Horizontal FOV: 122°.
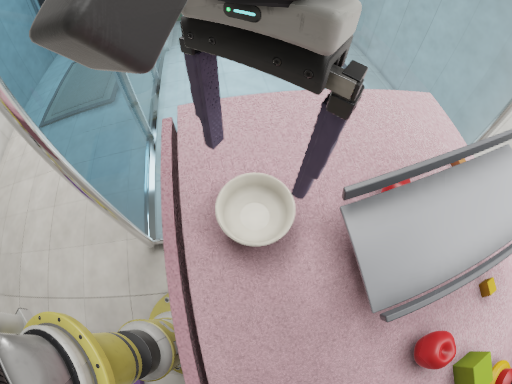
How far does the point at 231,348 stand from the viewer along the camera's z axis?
251mm

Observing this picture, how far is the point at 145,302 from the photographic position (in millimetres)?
991

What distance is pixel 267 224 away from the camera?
32.0 cm

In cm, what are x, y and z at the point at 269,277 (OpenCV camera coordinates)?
(1.7, 10.9, 29.5)

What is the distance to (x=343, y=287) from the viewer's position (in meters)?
0.289

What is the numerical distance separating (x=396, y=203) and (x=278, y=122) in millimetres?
244

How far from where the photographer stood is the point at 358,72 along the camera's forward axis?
92 mm

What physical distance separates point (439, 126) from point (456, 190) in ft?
0.987

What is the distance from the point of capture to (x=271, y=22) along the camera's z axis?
3.07 inches

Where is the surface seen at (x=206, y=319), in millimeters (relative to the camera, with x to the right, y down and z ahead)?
(-62, 159, 266)

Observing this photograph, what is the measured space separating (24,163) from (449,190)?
2.467m

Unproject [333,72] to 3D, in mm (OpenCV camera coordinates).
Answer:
(34, -52, 92)

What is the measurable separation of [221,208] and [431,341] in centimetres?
33.6

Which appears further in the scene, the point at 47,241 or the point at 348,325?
the point at 47,241

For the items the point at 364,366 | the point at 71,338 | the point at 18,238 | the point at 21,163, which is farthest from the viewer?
the point at 21,163

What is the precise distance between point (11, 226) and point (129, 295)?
3.913 feet

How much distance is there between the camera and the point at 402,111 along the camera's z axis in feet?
1.501

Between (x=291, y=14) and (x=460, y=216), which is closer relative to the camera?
(x=291, y=14)

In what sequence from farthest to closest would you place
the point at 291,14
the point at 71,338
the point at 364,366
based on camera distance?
the point at 364,366 → the point at 71,338 → the point at 291,14

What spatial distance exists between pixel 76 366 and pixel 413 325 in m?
0.438

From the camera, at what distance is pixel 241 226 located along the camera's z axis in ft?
1.038

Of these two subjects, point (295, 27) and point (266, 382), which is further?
point (266, 382)

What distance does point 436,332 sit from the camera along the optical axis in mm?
219
